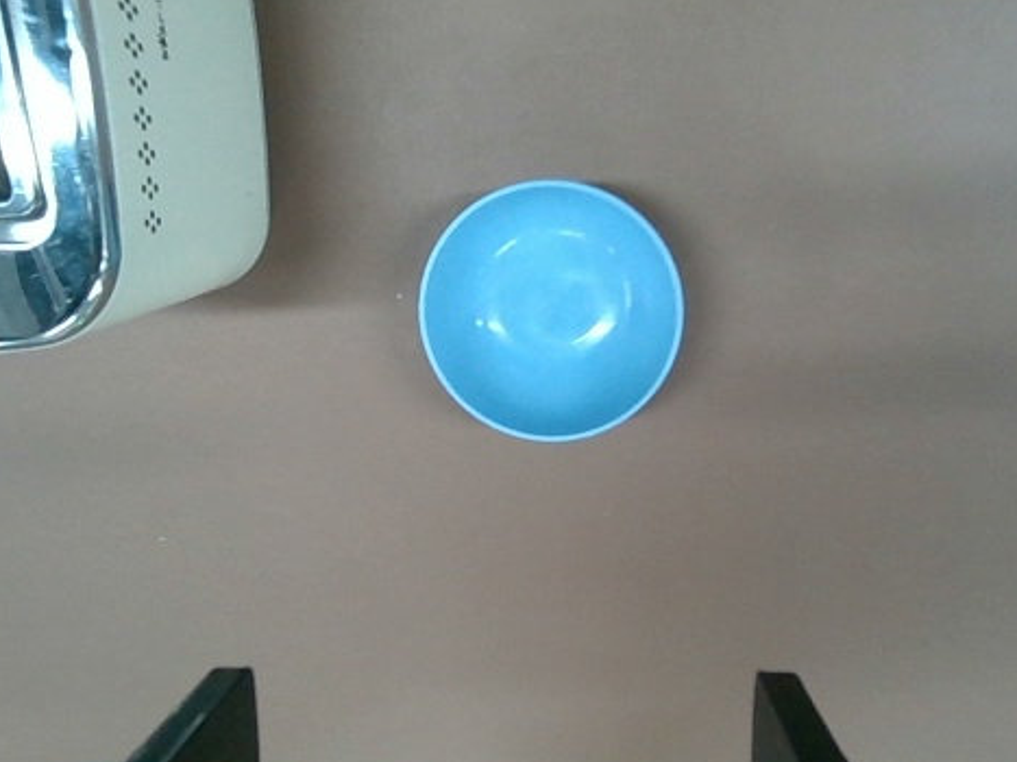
Q1. how wide the blue bowl is? No need to be exact.
A1. 14 cm

Q2. Depth reading at the blue bowl? No need to be exact.
A2. 47 cm

